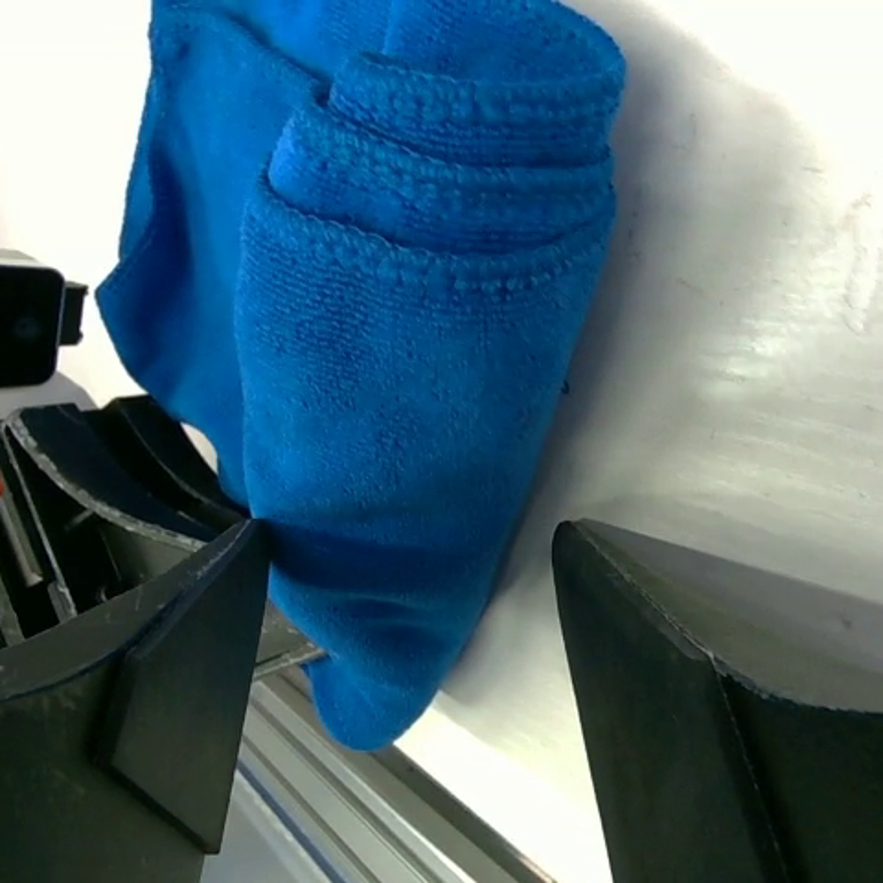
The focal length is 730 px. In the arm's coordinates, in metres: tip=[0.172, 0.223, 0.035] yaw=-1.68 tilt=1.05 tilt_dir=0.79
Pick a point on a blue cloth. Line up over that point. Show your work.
Blue cloth: at (372, 203)
Where the gripper would land: (508, 510)
Gap right in the image: about 0.018 m (measured in the arm's xy plane; from this camera angle, the point appears left of the landing spot)
Gap up in the image: about 0.064 m
Image right, in the arm's axes = (cos(yaw), sin(yaw)) = (cos(-1.68), sin(-1.68)) = (-0.109, -0.994)
Image up, in the arm's axes = (-sin(yaw), cos(yaw)) = (0.994, -0.109)
Move = gap right * image right + gap up * image up = 0.018 * (-0.109, -0.994) + 0.064 * (0.994, -0.109) = (0.062, -0.025) m
Goal = tip + move = (0.172, 0.223) + (0.062, -0.025) = (0.234, 0.198) m
Length of the move = sqrt(0.062^2 + (-0.025)^2) = 0.067 m
Lined up already (within 0.02 m)? 0.067 >= 0.02, so no
